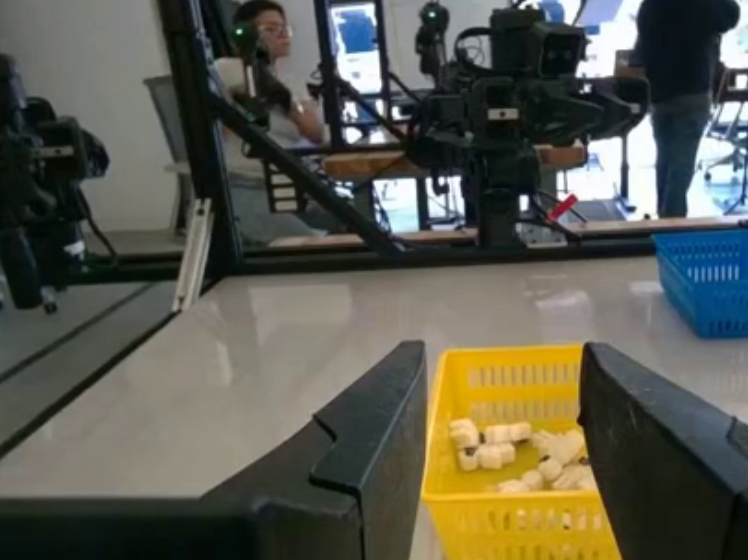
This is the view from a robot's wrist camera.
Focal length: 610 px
- Is the yellow basket seen at [540, 529] positioned less than 10 centimetres from the arm's fingertips? Reply YES or NO.
- NO
